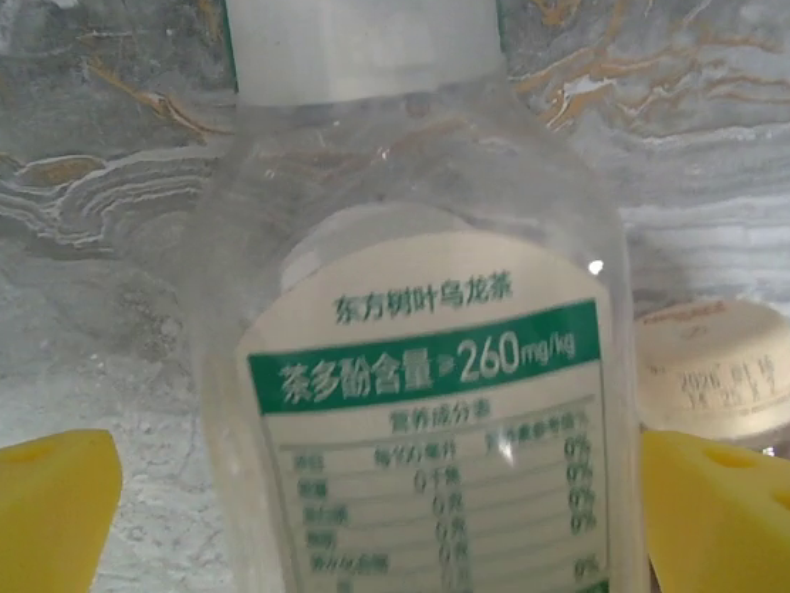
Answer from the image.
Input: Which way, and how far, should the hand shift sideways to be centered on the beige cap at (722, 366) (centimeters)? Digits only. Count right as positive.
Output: +6.4
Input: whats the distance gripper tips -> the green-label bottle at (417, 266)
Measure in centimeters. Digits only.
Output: 4.9
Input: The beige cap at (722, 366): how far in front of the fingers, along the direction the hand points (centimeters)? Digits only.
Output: 1.4
